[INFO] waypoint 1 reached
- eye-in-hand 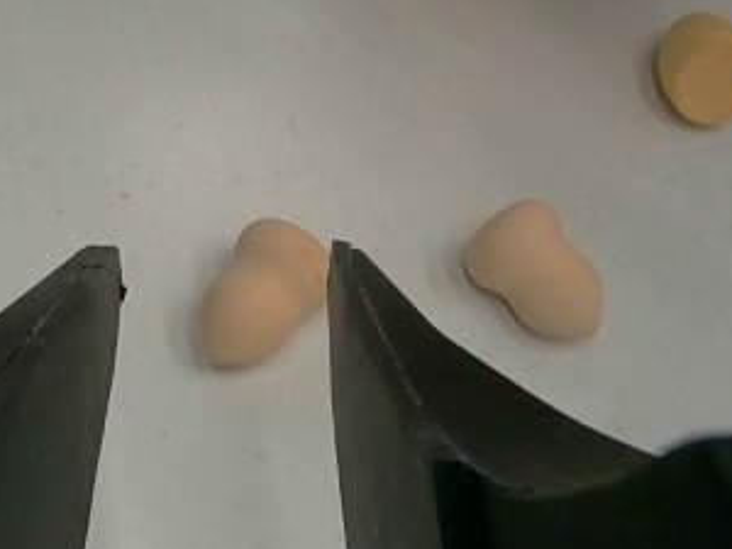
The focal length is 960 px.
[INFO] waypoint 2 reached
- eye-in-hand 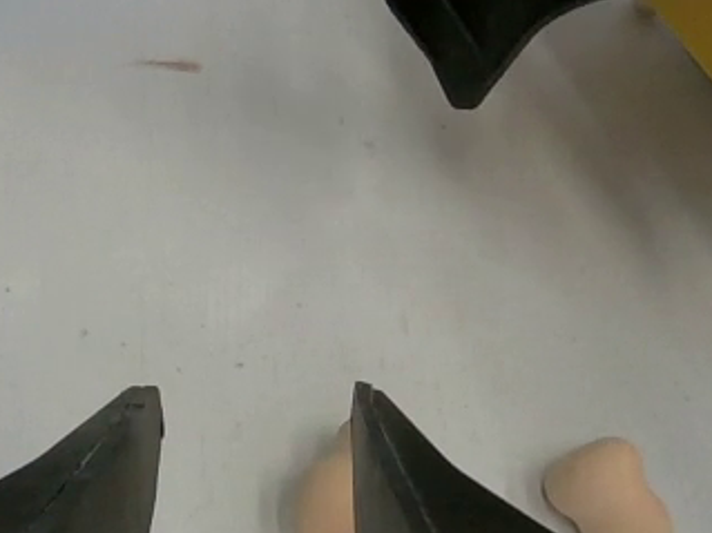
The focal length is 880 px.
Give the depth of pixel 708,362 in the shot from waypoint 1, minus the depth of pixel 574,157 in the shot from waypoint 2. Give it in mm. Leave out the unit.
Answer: -88
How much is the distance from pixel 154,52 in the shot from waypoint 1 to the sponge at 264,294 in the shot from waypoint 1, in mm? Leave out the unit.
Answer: 138
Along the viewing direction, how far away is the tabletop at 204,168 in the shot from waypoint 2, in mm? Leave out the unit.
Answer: 418
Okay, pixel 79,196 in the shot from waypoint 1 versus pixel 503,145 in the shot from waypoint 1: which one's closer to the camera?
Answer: pixel 79,196 in the shot from waypoint 1
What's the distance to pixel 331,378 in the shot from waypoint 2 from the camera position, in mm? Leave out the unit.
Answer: 373
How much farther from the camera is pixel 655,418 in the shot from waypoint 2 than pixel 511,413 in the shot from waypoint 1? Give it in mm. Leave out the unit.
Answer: 315
